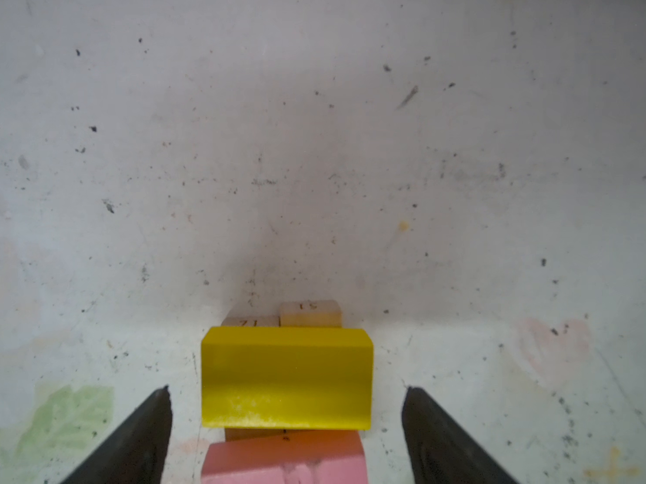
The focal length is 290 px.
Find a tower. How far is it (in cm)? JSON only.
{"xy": [312, 437], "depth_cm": 11.4}
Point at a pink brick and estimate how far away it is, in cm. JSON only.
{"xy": [286, 463], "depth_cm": 10.6}
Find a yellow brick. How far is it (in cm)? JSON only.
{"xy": [288, 378], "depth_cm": 10.2}
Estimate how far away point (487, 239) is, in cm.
12.7
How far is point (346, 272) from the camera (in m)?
0.129
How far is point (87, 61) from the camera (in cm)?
12.0
